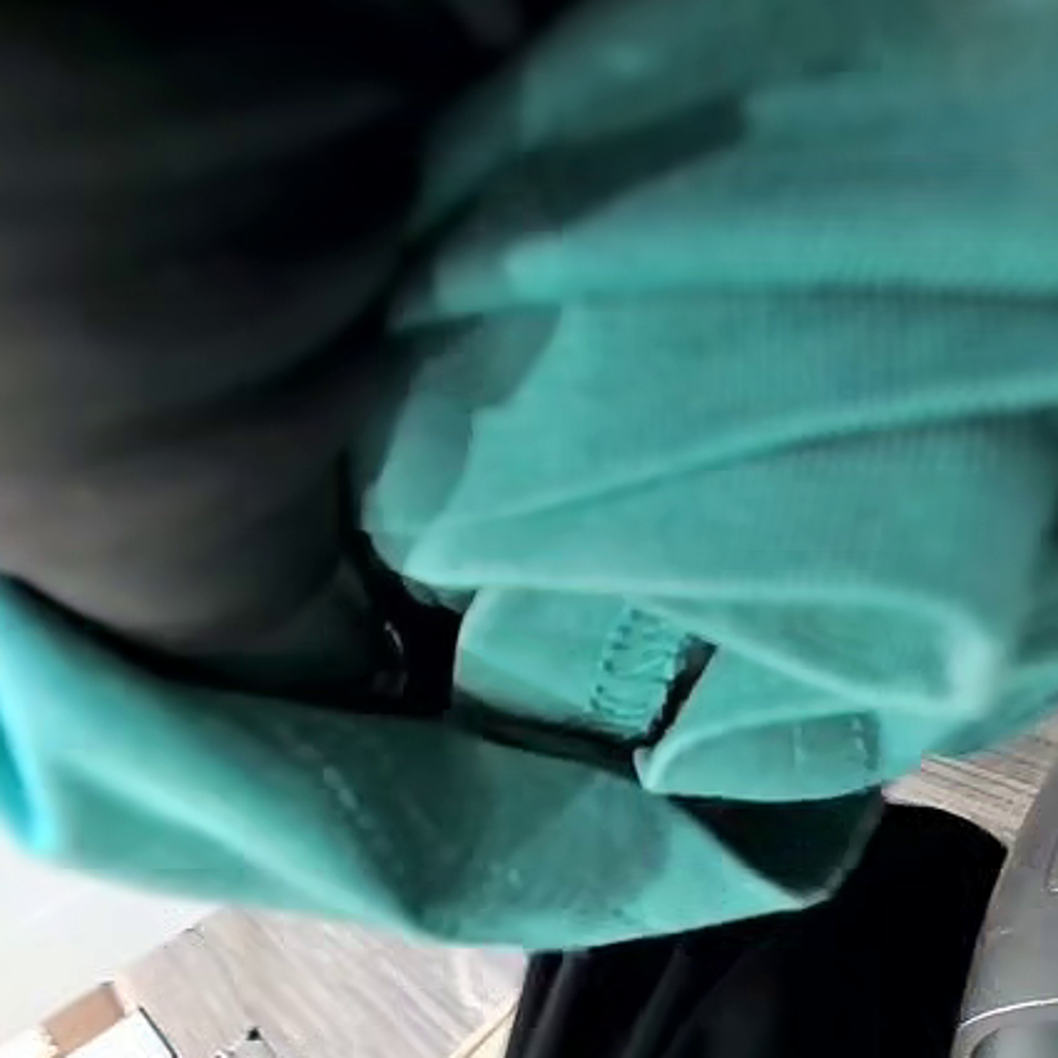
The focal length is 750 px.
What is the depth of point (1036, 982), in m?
0.23
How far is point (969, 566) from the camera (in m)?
0.06
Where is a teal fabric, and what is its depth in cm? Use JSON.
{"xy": [865, 334], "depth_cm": 5.4}
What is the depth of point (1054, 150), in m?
0.05
